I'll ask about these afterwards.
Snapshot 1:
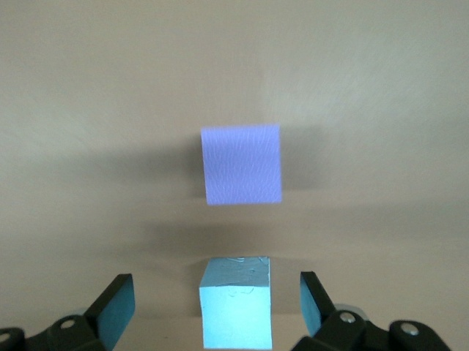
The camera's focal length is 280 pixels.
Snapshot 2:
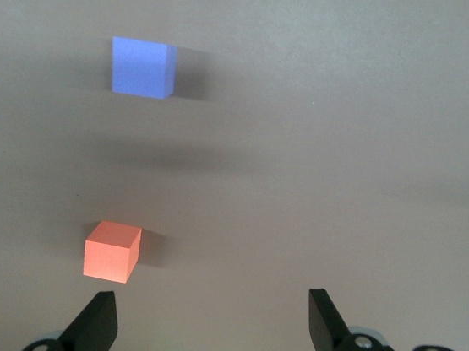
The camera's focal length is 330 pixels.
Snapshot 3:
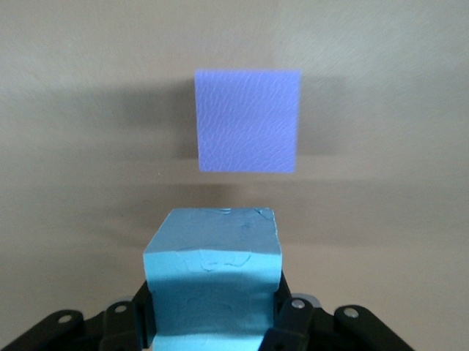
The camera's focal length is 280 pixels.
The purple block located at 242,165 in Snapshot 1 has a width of 0.06m.
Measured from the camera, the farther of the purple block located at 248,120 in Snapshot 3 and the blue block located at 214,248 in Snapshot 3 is the purple block.
